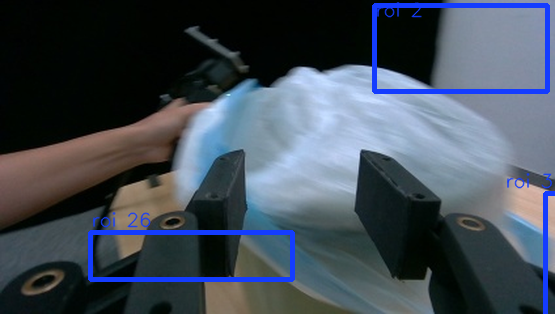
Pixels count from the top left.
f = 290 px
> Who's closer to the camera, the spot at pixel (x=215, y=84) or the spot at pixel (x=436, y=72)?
The closer one is the spot at pixel (x=215, y=84).
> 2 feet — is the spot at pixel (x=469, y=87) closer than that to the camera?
no
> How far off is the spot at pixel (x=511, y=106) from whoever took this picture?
5.0 feet or so.
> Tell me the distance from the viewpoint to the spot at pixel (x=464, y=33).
5.1 feet from the camera.
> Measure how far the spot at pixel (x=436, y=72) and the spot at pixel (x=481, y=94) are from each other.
0.9 feet
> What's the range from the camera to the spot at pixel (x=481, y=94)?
About 5.3 feet.
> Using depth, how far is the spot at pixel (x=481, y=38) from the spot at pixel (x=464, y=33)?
My estimate is 0.3 feet.
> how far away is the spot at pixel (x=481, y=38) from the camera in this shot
Looks like 5.0 feet.
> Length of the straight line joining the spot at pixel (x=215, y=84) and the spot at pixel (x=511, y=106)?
Roughly 5.8 feet.
